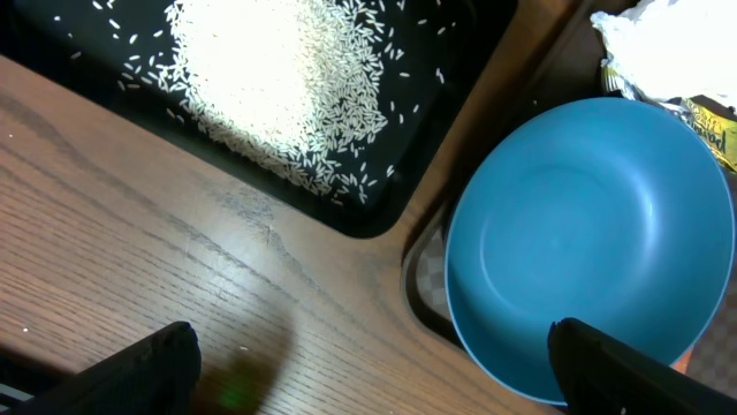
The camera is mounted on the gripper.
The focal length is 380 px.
Operator: On which side should I place a label so it stays clear of the black tray at [37, 44], right or left? Format: JSON
Robot: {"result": "right"}
Operator: If the black tray at [37, 44] were nudged away from the picture's centre line, which way would it travel, right or left? Format: JSON
Robot: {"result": "left"}
